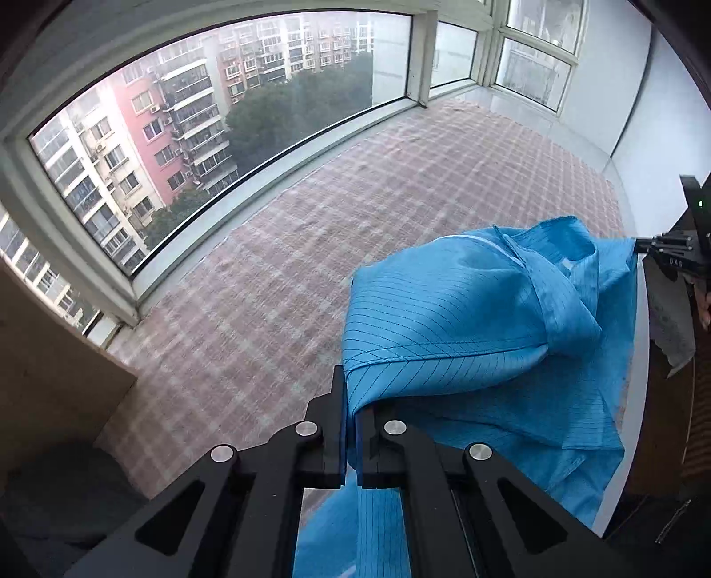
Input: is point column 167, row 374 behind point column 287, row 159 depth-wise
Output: no
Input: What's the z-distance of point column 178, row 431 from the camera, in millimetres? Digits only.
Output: 230
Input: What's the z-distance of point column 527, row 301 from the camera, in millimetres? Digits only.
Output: 124
